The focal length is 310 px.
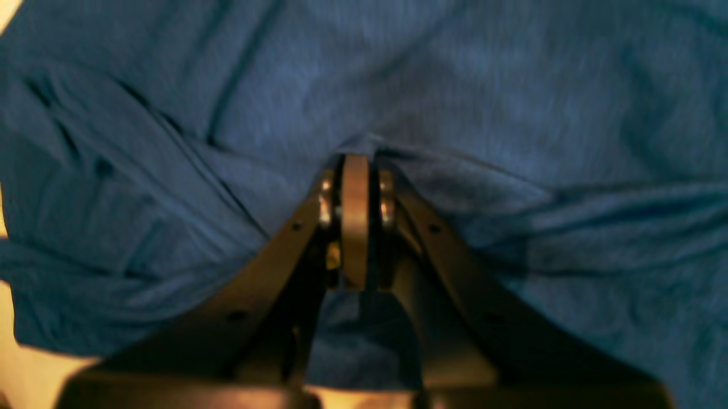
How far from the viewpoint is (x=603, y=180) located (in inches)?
6.10

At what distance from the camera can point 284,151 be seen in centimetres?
20.5

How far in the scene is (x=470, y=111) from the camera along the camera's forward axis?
0.167m

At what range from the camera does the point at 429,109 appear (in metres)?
0.175

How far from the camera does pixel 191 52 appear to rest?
0.213 meters

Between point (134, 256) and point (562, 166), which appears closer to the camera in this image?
point (562, 166)

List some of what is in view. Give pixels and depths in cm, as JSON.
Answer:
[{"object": "t-shirt", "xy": [483, 114], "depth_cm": 16.5}]

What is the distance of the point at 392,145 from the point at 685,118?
0.458 feet

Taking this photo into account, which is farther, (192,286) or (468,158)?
(192,286)

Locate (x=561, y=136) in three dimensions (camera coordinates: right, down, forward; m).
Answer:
(0.099, -0.034, 0.156)

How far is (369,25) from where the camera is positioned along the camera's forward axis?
0.176 m

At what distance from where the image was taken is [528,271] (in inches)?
6.75

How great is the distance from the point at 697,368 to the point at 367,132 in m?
0.212

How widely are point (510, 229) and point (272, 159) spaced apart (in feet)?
0.499

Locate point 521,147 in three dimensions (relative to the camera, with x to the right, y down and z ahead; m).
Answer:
(0.082, -0.030, 0.162)

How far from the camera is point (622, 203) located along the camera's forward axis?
0.501ft

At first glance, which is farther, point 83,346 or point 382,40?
point 83,346

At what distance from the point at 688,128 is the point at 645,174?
2.6cm
